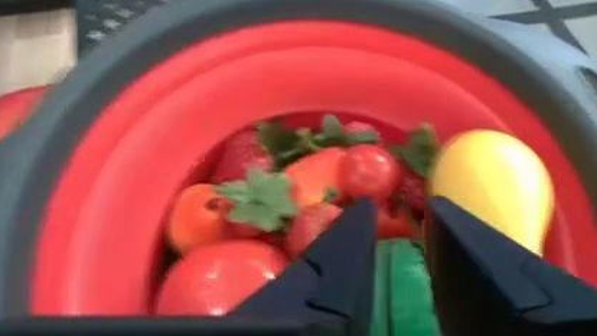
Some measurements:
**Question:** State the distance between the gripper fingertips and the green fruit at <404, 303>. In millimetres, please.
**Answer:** That's about 45 millimetres.

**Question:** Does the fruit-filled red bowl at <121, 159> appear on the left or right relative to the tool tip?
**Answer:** I'd say left.

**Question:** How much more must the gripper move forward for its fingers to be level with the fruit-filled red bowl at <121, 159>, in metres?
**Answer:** The fruit-filled red bowl at <121, 159>: 0.060 metres.

